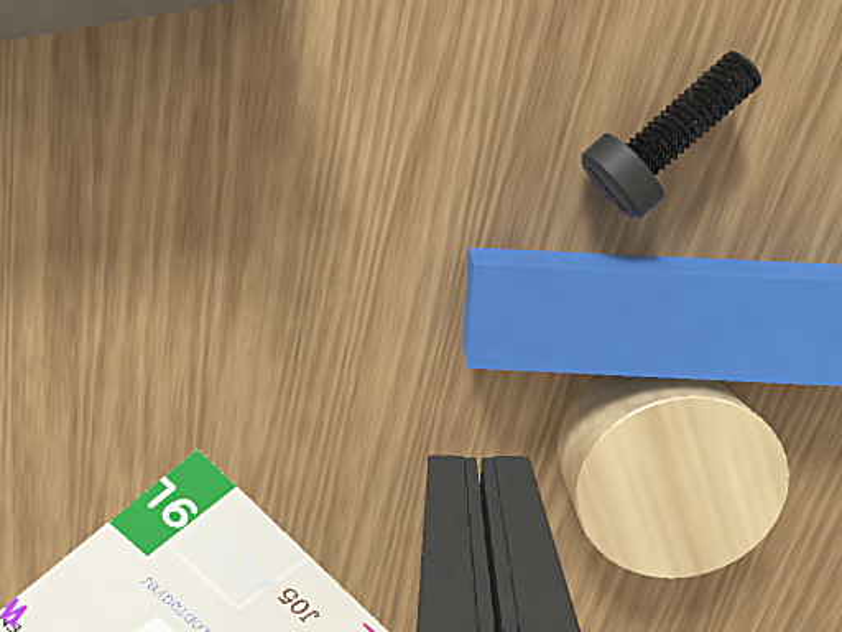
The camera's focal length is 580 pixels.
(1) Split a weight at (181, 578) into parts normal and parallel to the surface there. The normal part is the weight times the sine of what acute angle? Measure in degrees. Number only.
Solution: 90
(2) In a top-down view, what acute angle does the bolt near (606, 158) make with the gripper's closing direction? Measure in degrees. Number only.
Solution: 44
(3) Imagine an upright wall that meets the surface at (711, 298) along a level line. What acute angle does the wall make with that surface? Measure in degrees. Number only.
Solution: 90
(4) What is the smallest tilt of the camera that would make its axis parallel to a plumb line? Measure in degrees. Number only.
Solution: 17
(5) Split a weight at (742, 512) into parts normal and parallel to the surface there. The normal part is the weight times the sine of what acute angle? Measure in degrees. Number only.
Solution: 90
